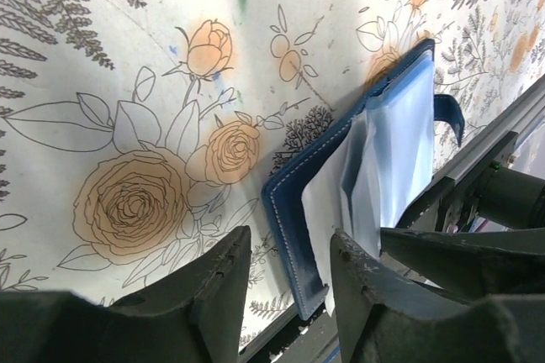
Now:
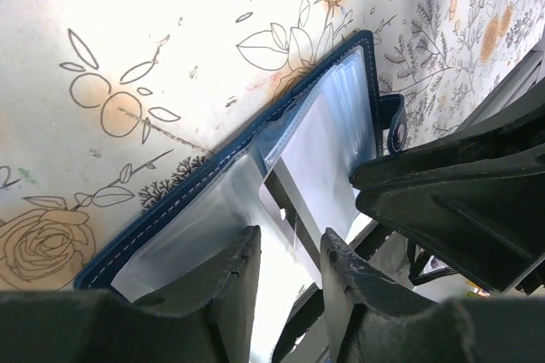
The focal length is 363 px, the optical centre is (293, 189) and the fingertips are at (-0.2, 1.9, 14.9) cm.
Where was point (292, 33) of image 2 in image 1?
[388, 25]
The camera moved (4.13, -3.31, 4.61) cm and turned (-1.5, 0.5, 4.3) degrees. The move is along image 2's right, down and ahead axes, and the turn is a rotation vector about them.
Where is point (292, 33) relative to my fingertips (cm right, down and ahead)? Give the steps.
In image 1: (388, 25)
Lens distortion: small
Without the rotation = (388, 25) rotated by (1.5, -0.5, -4.3) degrees = (373, 7)
Parallax in x = 373 − 292 = 81 px
Pixels from centre = 373 − 293 = 80 px
Depth = (focal length × move right − pixels from centre × move ahead) / parallax = (363 × 4.13 − 80 × 4.61) / 81 = (1499.19 − 368.8) / 81 = 1130.39 / 81 = 14.0 cm
Right of the camera = (x − centre x) × depth / focal length = (292 − 293) × 14.0 / 363 = 0.0 cm
Down from the camera = (y − centre y) × depth / focal length = (33 − 189) × 14.0 / 363 = -6.0 cm
Offset = (right, down, depth) − fingertips = (0.0, -6.0, 14.0) − (-0.2, 1.9, 14.9) = (0.2, -7.9, -0.9) cm
Between the fingers? no
